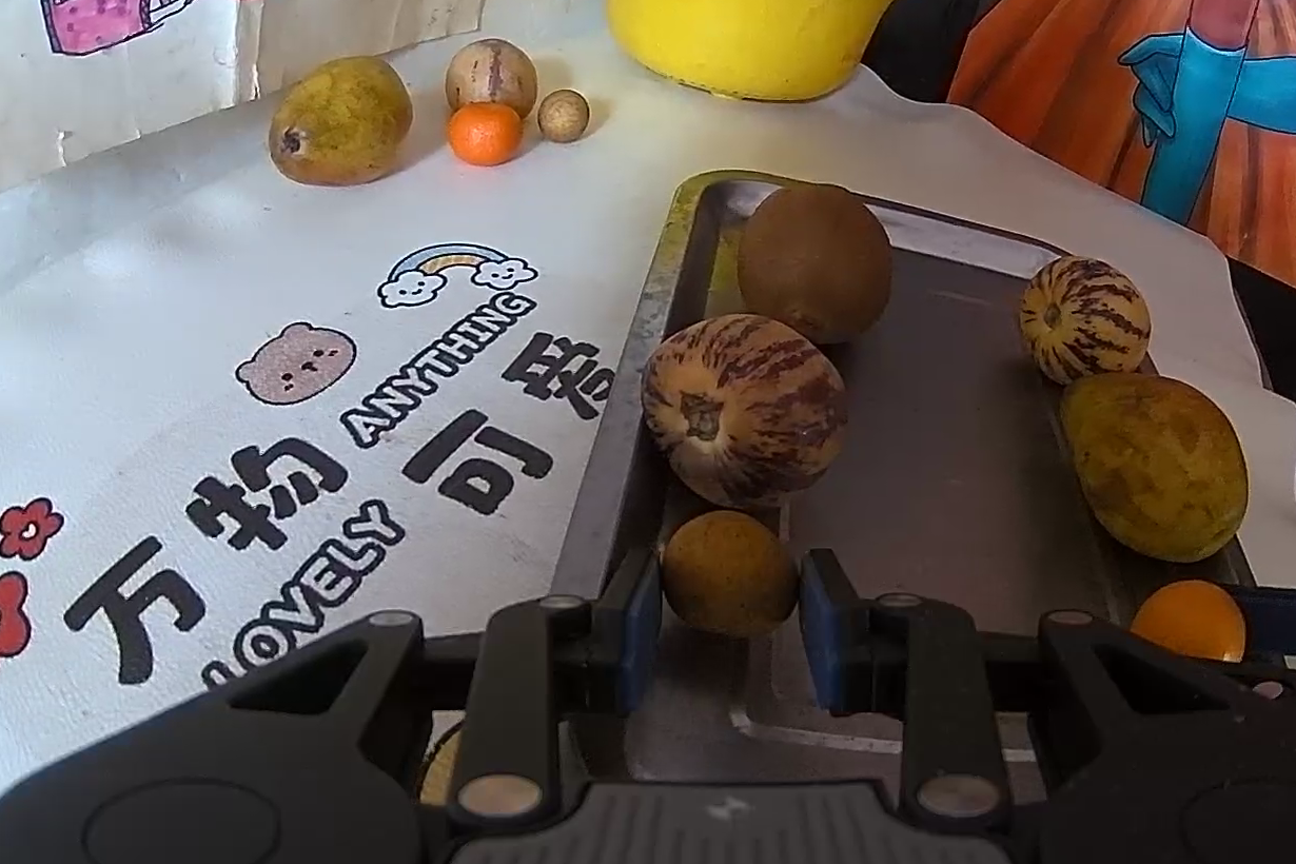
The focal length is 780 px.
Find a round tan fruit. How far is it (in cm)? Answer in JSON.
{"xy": [742, 403], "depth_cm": 18.8}
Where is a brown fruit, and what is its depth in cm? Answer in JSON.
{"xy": [812, 251], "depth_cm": 25.8}
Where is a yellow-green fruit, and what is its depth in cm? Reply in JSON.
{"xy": [1157, 455], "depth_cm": 20.0}
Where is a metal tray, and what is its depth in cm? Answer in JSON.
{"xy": [953, 497], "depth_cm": 23.3}
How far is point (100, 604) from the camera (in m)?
0.136
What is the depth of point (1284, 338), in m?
0.797
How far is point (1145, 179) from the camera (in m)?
0.758
